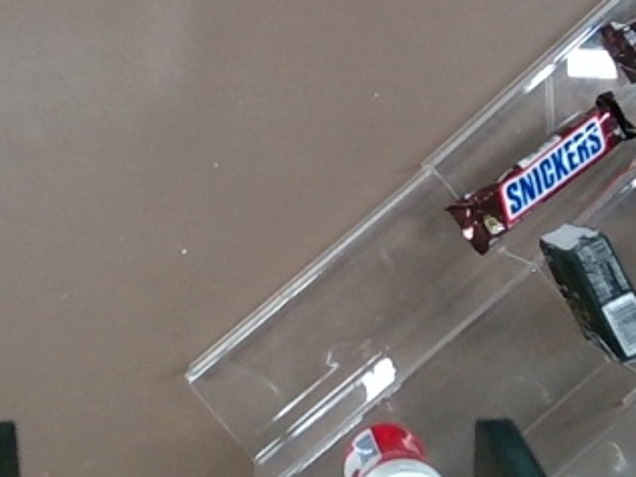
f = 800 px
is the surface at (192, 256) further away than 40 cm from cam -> Yes
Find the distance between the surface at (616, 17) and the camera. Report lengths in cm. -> 58.8 cm
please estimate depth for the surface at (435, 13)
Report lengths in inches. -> 23.1 in
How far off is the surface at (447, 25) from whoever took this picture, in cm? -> 58.8 cm
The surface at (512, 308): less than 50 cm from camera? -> No
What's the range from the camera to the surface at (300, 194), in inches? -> 23.3 in
